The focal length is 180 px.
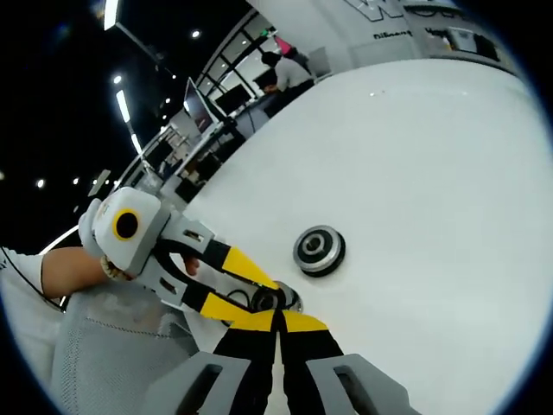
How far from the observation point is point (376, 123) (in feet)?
0.78

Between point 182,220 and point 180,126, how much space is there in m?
5.71

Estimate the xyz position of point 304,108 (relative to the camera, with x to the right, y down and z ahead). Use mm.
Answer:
(87, -377, 525)

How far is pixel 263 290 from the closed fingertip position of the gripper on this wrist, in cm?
2.2

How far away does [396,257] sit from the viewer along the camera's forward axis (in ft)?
0.38

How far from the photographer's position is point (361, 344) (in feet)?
0.30

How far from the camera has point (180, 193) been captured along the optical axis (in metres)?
3.49

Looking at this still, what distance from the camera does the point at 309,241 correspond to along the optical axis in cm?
15.0

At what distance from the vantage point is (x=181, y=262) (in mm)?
325

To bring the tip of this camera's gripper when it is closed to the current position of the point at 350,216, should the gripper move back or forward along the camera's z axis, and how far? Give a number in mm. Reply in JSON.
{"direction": "forward", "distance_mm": 40}

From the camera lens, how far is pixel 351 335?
3.94 inches

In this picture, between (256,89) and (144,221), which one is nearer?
(144,221)

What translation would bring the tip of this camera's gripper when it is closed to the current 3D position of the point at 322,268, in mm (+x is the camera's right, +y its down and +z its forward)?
(30, -25, 11)

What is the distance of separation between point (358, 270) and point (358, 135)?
218 mm

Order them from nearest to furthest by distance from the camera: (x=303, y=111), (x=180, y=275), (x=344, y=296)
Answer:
(x=344, y=296), (x=180, y=275), (x=303, y=111)

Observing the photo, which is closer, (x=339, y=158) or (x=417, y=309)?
(x=417, y=309)

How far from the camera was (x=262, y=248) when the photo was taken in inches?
8.28

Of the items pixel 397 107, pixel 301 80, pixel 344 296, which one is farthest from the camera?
pixel 301 80

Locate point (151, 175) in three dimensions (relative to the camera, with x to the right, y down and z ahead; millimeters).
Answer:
(-3744, -1356, 4328)

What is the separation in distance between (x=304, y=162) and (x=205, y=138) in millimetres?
495

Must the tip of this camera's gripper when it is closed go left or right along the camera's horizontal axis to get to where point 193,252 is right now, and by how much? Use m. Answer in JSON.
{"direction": "left", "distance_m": 0.080}

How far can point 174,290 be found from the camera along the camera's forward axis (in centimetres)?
13.6

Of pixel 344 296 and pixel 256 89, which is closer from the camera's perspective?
pixel 344 296

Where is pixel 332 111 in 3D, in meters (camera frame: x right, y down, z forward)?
(0.129, -0.263, 0.370)

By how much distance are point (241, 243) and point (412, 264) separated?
7.88 inches

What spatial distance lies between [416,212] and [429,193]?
0.03m

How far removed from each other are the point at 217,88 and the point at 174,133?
6.090ft
